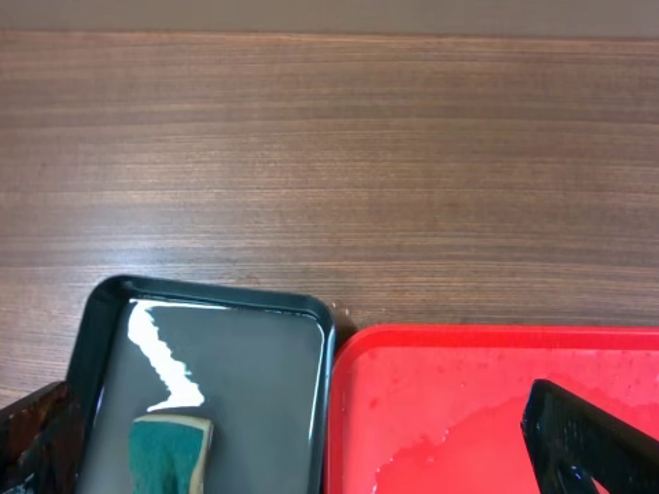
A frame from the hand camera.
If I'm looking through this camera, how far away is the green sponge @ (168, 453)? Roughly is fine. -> 29 cm
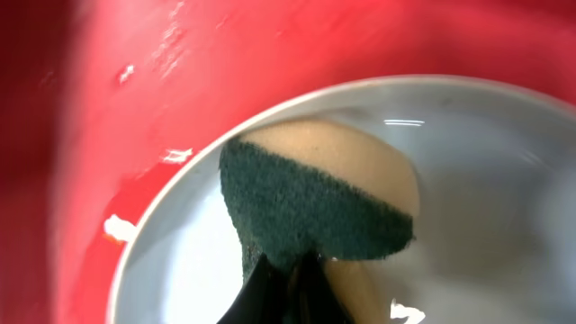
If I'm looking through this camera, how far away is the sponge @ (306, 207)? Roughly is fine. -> 9 cm
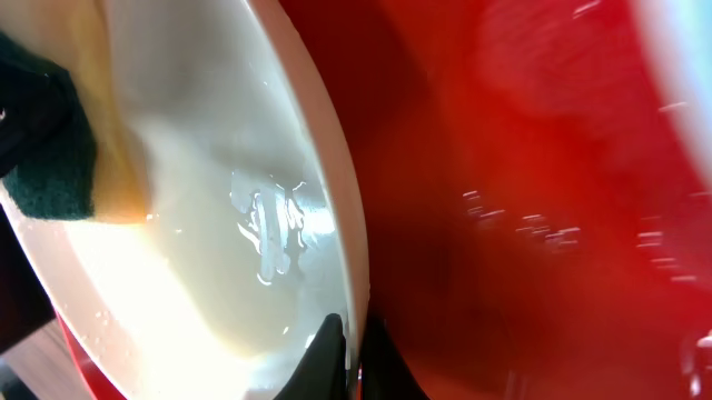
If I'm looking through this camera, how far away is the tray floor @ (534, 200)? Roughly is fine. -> 7 cm
